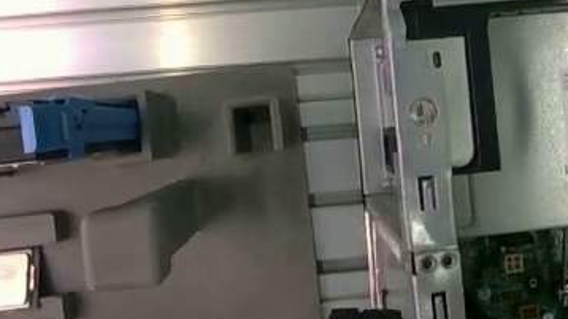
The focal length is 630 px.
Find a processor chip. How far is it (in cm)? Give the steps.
Pixel: (5, 275)
Endpoints: (5, 251), (5, 310)
Span in pixels = 310 − 251 = 59 px
Physical span ≈ 3.2 cm
Distance = focal length × physical span ÷ span in pixels = 630 × 3.2 ÷ 59 = 34.2 cm
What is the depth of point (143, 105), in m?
0.333
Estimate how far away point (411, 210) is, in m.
0.207
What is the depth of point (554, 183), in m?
0.222
